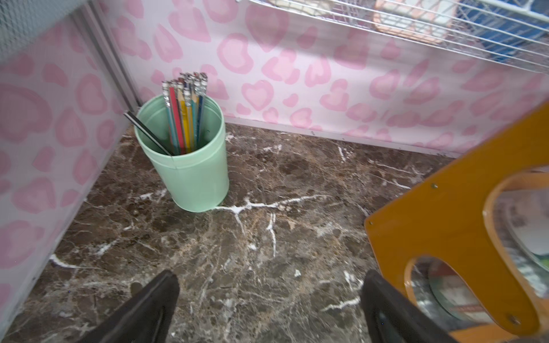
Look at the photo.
> Please report the distance between the fingertips and the mint-green pencil cup at 190,166.
Roughly 16.7 cm.
